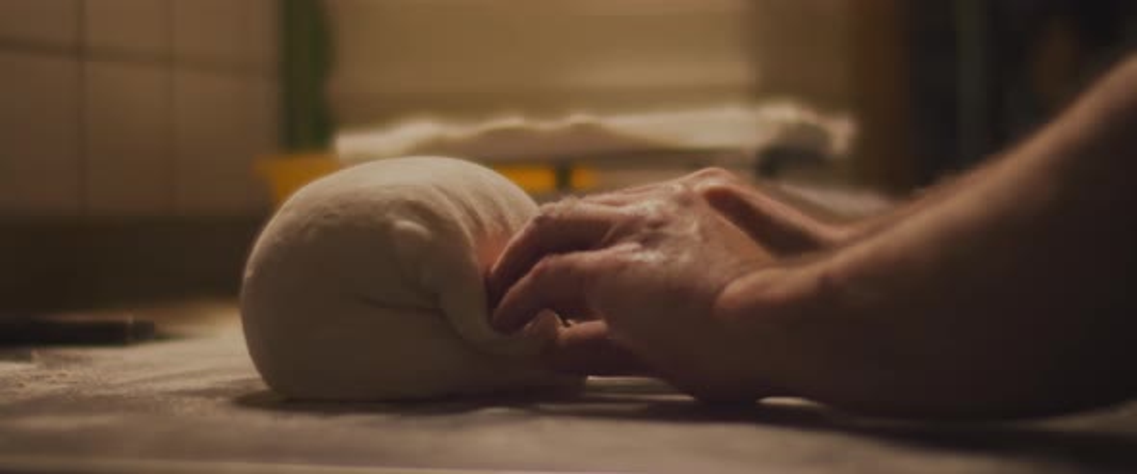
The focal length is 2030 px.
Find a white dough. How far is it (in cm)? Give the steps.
Location: (388, 286)
Endpoints: (241, 305), (550, 316)
Span in pixels = √((550 - 241)² + (316 - 305)²) = 309 px
Physical span ≈ 16.0 cm
Depth = focal length · physical span / span in pixels = 2030 · 16.0 / 309 = 105.1 cm
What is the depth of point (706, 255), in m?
0.989
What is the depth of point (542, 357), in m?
1.069
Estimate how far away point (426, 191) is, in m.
1.055
